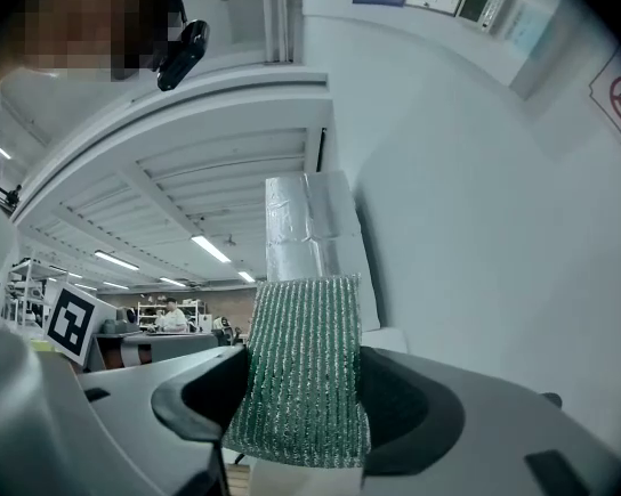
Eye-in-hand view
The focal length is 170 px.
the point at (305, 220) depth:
64.1cm
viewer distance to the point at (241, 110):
94.1cm
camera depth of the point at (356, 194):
82.2cm
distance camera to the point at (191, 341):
13.5cm
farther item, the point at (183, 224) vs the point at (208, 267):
The point at (208, 267)
